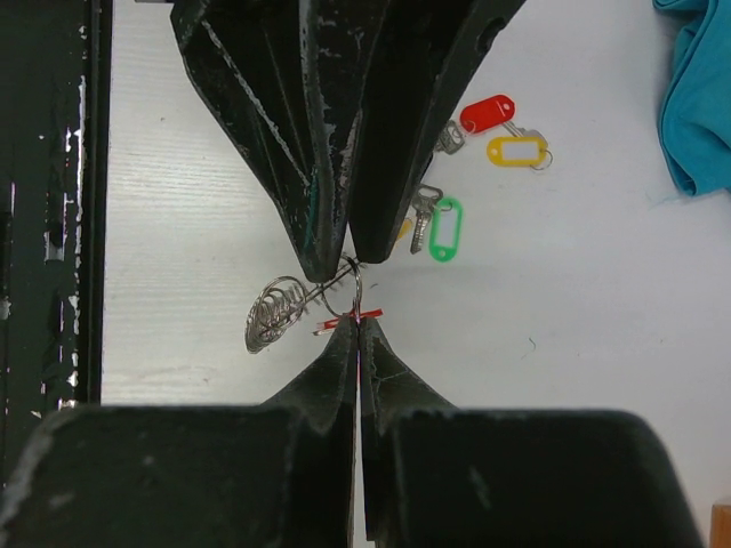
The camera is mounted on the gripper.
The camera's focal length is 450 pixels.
If you push the yellow tag near <506, 151> sideways from its left side, as seen from the camera, does it move away from the gripper or toward the gripper? -> away from the gripper
If the image were mistakenly rotated a full 360 degrees, which side of centre would the yellow tag near <506, 151> land on, right or left? -> right
